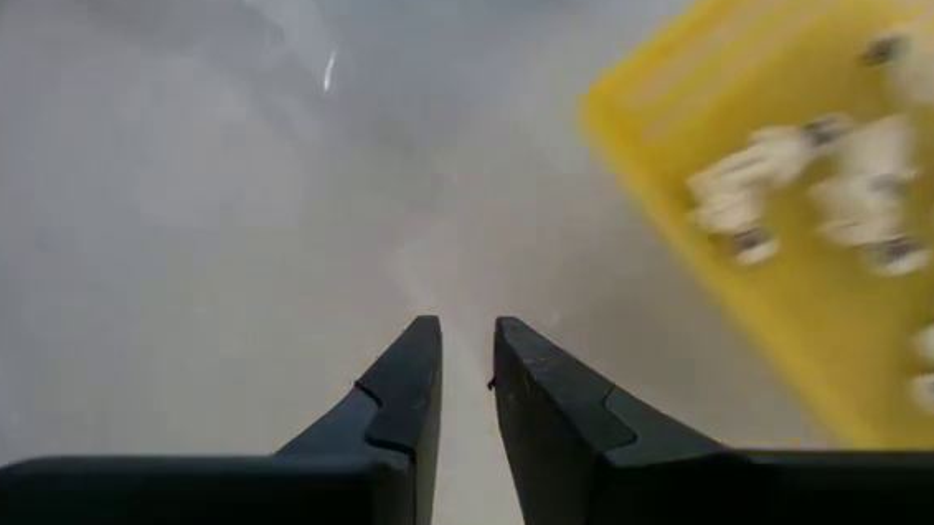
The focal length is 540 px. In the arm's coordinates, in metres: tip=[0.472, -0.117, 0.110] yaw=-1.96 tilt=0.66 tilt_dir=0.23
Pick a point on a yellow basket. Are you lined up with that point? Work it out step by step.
Yellow basket: pixel (796, 210)
Going straight down, the gripper lands at: (571, 350)
Error right in the image ≈ 0.076 m
Error up in the image ≈ 0.045 m
Image right, in the arm's axes = (cos(yaw), sin(yaw)) = (cos(-1.96), sin(-1.96)) = (-0.379, -0.925)
Image up, in the arm's axes = (-sin(yaw), cos(yaw)) = (0.925, -0.379)
Move = error right × image right + error up × image up = 0.076 × (-0.379, -0.925) + 0.045 × (0.925, -0.379) = (0.013, -0.087) m
Target = tip + move = (0.472, -0.117) + (0.013, -0.087) = (0.485, -0.204) m
Distance to move = √(0.013² + (-0.087)²) = 0.088 m
Lined up (within 0.02 m)? 0.088 ≥ 0.02, so no
